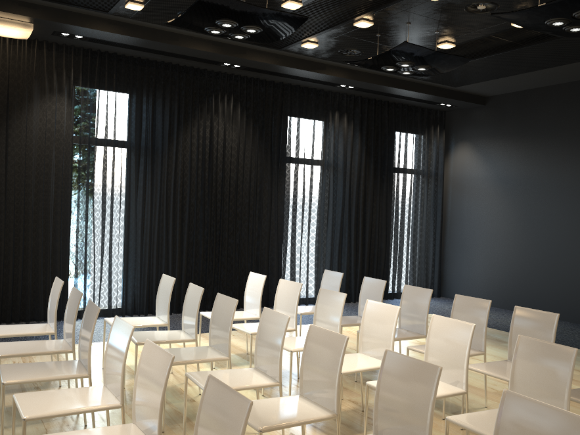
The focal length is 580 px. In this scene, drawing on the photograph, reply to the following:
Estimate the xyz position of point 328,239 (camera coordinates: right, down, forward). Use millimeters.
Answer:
(636, 361, 9527)

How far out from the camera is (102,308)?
7.72 metres

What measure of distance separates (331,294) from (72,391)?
2.27 m

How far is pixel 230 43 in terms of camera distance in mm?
7648

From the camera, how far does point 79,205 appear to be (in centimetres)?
739

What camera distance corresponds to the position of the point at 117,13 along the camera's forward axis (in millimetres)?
6638

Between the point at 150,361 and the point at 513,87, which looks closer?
the point at 150,361

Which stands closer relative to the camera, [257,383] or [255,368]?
[257,383]

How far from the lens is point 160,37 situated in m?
7.18

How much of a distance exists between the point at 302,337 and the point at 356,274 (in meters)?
4.90

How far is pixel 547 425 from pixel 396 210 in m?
8.21

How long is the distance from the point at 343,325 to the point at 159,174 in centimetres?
370

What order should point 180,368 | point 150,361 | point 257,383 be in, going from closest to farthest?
1. point 150,361
2. point 257,383
3. point 180,368

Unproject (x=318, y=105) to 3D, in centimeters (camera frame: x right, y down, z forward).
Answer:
(45, -179, 933)

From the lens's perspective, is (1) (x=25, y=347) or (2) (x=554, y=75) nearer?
(1) (x=25, y=347)

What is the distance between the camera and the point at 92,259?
7493 mm

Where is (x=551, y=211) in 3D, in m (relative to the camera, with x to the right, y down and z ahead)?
(4.11, -0.09, 9.07)

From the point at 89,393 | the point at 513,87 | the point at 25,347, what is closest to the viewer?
the point at 89,393

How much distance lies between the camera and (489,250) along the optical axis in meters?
10.1

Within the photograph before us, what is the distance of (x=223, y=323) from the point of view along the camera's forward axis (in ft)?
14.1

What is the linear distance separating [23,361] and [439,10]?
5.41 m

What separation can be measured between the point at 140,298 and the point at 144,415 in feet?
18.0

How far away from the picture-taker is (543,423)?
6.80 feet
